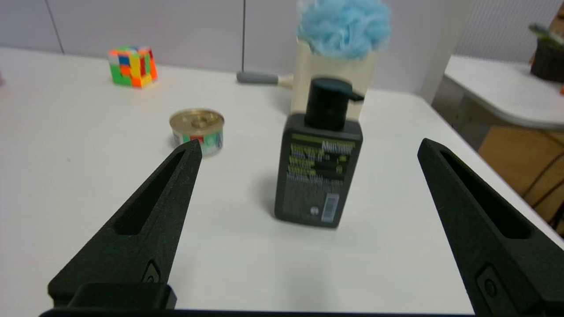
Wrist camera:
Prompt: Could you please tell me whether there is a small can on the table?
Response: Yes, there is a small can on the table.

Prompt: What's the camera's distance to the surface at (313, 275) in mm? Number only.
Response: 229

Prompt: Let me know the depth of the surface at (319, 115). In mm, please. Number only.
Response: 217

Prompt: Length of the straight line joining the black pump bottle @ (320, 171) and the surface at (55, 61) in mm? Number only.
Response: 645

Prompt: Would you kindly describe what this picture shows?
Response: A white table holds a dark pump bottle, a small can, a colourful puzzle cube and a light container with a fluffy blue item on top, with black gripper fingers at the edges of the view.

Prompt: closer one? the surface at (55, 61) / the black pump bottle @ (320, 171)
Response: black pump bottle @ (320, 171)

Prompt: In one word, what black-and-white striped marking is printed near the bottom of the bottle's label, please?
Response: Barcode

